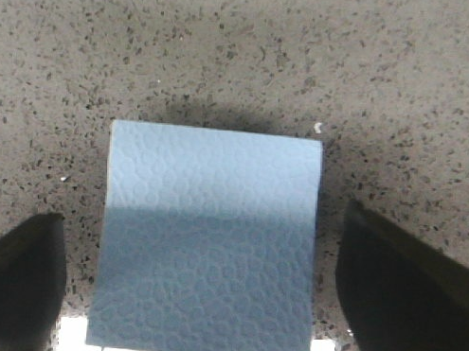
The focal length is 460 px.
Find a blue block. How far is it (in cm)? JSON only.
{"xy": [205, 277], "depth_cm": 12.4}
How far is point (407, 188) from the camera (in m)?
0.190
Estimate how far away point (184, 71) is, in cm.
19.7
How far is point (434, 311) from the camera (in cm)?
7.5
